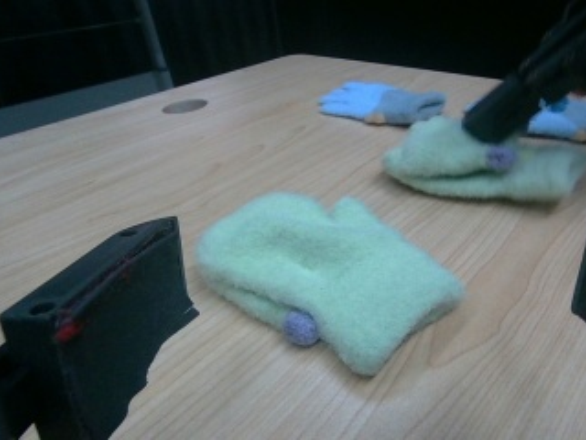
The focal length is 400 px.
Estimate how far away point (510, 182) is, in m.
0.228
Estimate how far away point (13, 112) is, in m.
1.402
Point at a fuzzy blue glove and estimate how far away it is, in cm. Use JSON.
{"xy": [372, 103], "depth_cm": 37.2}
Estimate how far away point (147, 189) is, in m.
0.281
